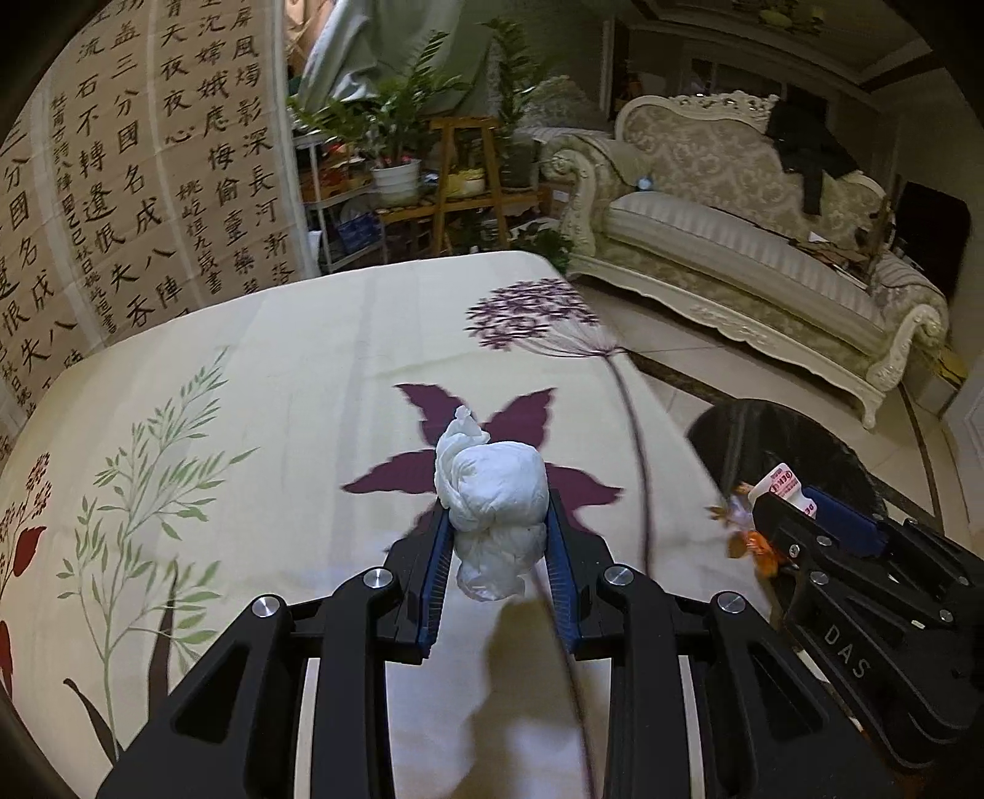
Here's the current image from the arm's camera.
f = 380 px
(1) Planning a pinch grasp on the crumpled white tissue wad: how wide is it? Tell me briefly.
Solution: Width-wise, the crumpled white tissue wad comes in at 30 mm.
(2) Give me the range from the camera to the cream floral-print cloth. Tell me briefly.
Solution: Measured from the camera, the cream floral-print cloth is 242 mm away.
